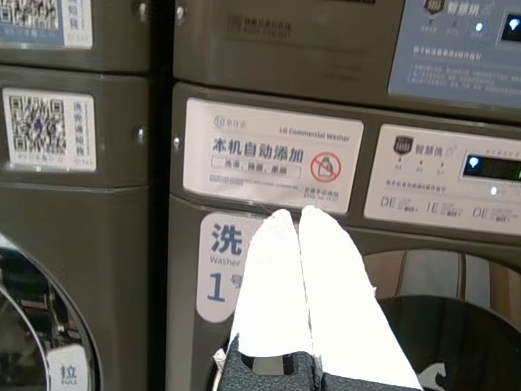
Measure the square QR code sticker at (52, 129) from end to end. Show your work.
Actual span: about 9.7 cm
Endpoints: (6, 129), (94, 129)
Span in pixels = 94 - 6 = 88 px
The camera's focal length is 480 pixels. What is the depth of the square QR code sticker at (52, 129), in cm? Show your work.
Depth = focal length * actual span / span in pixels = 480 * 9.7 / 88 = 52.9 cm
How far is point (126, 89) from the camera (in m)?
0.535
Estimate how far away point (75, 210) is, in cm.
58.3
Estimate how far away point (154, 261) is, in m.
0.653
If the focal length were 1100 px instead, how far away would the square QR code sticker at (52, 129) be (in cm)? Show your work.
Depth = focal length * actual span / span in pixels = 1100 * 9.7 / 88 = 121.2 cm
